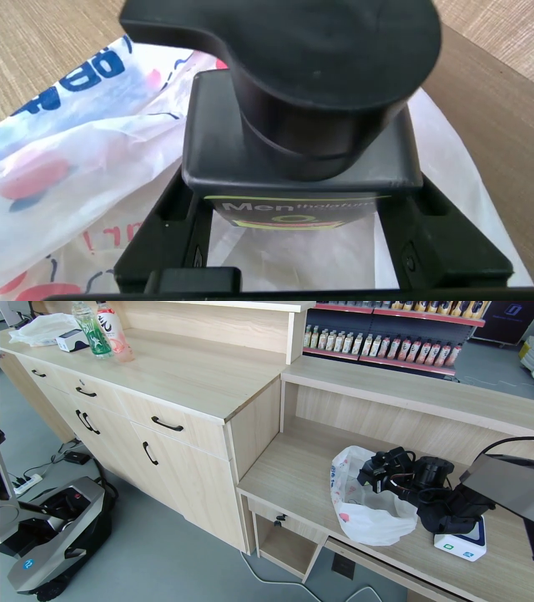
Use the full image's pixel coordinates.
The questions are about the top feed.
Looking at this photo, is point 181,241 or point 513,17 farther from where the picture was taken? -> point 513,17
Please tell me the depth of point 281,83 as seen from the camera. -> 4.2 cm
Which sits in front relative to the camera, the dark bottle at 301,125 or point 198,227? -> the dark bottle at 301,125
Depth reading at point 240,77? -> 4.6 cm
